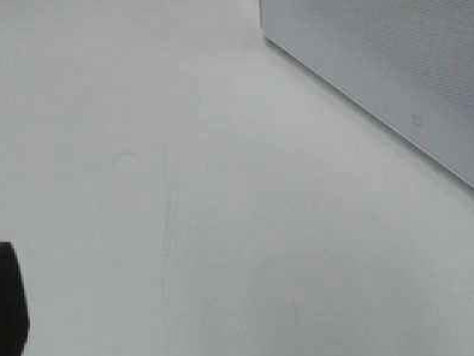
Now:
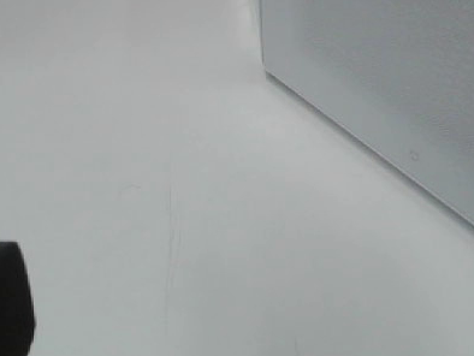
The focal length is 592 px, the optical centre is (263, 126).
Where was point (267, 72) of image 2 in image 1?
[266, 38]
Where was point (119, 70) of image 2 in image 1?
[116, 37]
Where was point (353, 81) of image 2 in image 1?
[355, 46]
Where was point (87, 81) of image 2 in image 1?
[83, 48]
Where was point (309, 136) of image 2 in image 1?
[310, 103]
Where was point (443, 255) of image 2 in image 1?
[445, 222]
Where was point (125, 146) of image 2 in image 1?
[123, 114]
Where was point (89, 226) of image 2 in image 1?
[88, 195]
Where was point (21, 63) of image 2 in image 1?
[15, 30]
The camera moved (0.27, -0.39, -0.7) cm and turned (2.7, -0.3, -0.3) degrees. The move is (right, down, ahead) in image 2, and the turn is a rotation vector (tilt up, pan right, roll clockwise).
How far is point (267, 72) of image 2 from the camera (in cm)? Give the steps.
Match in image 1: (266, 38)
Lens distortion: small
Corrected for the turn = (266, 38) rotated by (-2.7, 0.3, 0.3) degrees = (269, 66)
Shift in y = 66 − 72 = -6 px, too small to triangulate
Depth ≈ 55.8 cm
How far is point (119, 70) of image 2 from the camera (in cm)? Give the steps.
Match in image 1: (116, 37)
Lens distortion: small
Corrected for the turn = (116, 37) rotated by (-2.7, 0.3, 0.3) degrees = (121, 65)
Shift in y = 65 − 70 = -5 px, too small to triangulate
Depth ≈ 57.0 cm
